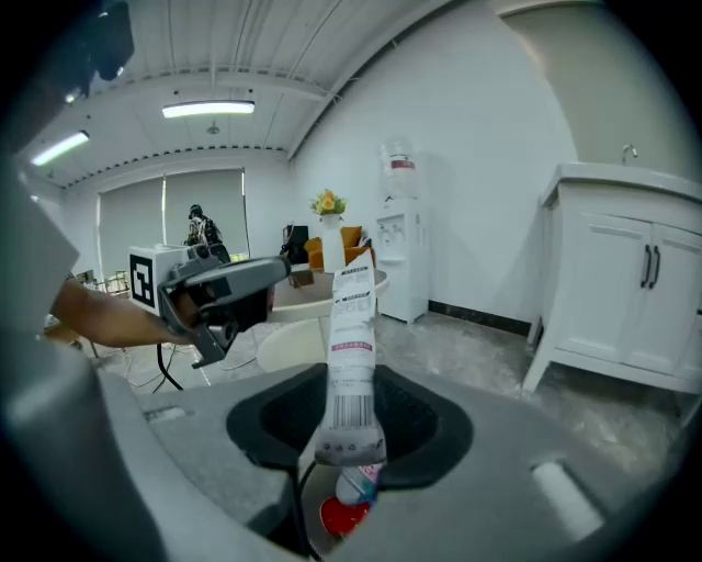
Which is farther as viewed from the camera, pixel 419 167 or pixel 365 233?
pixel 365 233

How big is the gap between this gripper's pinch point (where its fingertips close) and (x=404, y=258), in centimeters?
103.2

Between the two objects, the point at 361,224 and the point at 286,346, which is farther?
the point at 361,224

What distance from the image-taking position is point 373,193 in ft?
5.18

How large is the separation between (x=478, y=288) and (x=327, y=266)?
0.99m

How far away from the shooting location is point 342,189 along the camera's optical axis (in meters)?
1.99

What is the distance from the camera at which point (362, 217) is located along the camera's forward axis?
1.79 m

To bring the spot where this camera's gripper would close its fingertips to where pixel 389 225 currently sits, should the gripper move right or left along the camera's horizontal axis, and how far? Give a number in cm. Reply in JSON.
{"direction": "right", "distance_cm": 27.2}

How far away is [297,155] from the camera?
119.29 inches

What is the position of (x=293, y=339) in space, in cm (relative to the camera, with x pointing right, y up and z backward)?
(-24.8, -24.6, -66.5)

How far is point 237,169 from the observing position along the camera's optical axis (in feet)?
9.22

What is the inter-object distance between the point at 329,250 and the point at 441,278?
930 mm

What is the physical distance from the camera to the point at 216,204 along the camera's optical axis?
2.73 meters

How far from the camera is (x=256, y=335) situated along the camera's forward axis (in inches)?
43.99

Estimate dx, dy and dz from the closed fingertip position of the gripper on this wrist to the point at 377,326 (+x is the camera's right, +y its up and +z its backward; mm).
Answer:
(195, -267, -1051)

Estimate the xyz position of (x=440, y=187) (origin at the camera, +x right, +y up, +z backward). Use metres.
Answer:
(0.642, 0.687, -1.020)

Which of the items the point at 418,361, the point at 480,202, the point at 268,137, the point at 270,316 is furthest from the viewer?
the point at 268,137

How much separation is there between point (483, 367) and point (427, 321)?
0.55 m

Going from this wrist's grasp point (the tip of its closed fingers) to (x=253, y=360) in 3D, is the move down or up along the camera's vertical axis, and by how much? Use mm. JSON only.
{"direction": "down", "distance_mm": 393}

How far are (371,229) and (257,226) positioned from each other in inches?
109.95

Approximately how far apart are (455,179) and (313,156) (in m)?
2.62

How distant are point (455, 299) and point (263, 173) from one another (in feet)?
13.85

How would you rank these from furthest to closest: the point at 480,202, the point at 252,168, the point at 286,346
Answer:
the point at 252,168 > the point at 480,202 > the point at 286,346

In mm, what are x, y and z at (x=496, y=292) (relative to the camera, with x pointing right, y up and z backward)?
(920, -67, -856)

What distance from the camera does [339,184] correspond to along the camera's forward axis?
2.03 metres

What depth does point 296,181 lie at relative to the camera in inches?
129.60

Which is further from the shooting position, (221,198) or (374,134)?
(221,198)
